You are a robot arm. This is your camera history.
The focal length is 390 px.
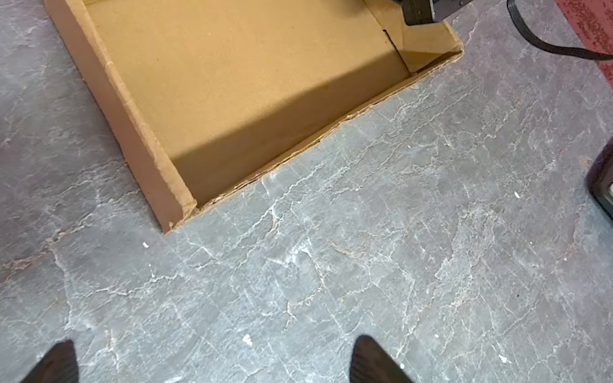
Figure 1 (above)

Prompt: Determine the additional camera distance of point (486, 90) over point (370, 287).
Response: 14.2cm.

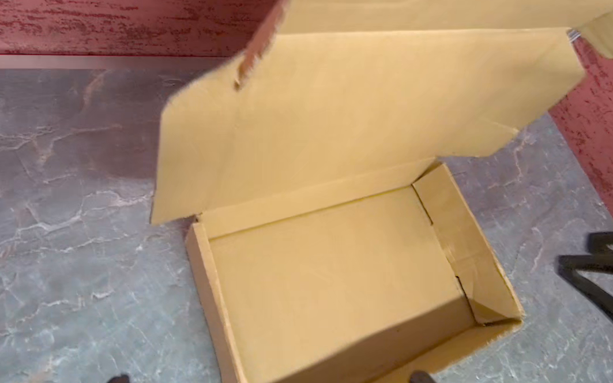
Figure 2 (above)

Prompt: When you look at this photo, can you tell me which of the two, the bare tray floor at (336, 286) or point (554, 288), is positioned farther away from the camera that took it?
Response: Point (554, 288).

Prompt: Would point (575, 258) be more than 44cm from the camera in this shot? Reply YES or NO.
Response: NO.

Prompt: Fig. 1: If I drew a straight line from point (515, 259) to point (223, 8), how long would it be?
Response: 31.6cm.

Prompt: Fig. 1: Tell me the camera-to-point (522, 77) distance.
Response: 48.4cm.

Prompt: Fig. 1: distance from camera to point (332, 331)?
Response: 27.6cm.

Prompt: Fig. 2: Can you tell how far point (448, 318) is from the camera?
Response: 42.5cm.

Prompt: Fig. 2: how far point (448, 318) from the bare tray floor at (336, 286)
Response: 12.9cm.

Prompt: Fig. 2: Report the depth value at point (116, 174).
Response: 33.0cm.

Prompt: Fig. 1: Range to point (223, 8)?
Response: 28.6cm.

